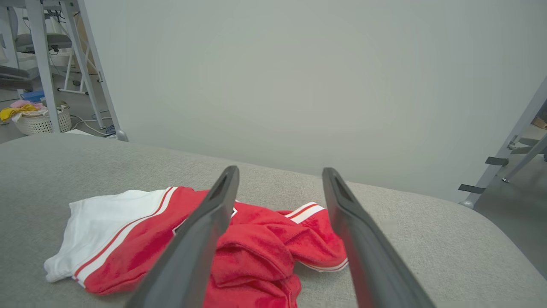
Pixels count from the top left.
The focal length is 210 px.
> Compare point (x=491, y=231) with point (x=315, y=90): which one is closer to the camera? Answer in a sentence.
The closer one is point (x=491, y=231).
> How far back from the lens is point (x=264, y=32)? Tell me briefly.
49.7 centimetres.
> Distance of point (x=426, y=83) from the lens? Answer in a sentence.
Its depth is about 46.1 centimetres.
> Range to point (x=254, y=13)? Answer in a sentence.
It's about 48.1 centimetres away.
